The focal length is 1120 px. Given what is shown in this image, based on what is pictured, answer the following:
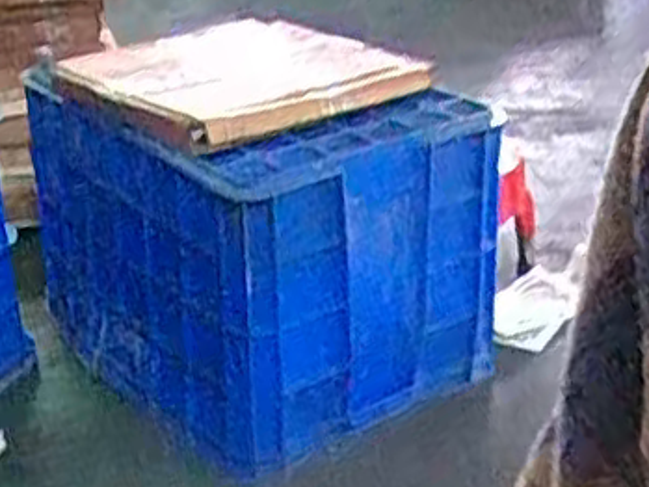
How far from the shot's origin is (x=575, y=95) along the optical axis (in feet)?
8.256

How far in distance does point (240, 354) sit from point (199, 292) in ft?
0.288

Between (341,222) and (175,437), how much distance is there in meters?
0.321

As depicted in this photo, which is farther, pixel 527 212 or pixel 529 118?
pixel 529 118

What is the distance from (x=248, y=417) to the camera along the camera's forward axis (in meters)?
1.322

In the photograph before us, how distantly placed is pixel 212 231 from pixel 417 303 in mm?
315

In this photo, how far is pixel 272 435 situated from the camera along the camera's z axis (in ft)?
4.433

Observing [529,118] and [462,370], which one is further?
[529,118]

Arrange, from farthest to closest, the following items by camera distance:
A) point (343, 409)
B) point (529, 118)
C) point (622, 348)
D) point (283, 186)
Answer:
point (529, 118)
point (343, 409)
point (283, 186)
point (622, 348)

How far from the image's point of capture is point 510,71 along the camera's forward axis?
2.677m

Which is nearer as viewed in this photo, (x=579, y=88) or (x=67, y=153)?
(x=67, y=153)

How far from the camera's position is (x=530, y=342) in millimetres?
1582

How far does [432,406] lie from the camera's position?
1.478 meters

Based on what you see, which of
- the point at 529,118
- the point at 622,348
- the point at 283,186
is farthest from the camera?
the point at 529,118

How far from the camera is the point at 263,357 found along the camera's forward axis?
1288mm

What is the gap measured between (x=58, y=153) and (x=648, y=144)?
1.264 meters

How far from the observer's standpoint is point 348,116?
130.7 cm

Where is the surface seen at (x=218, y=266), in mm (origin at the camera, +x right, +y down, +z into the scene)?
(-117, 26, 1238)

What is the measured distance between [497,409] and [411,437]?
137 mm

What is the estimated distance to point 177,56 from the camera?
1509 mm

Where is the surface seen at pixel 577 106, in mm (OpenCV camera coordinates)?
(542, -294, 2444)

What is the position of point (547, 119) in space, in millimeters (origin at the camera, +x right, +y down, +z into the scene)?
(474, -263, 2420)

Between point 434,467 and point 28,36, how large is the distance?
5.299ft
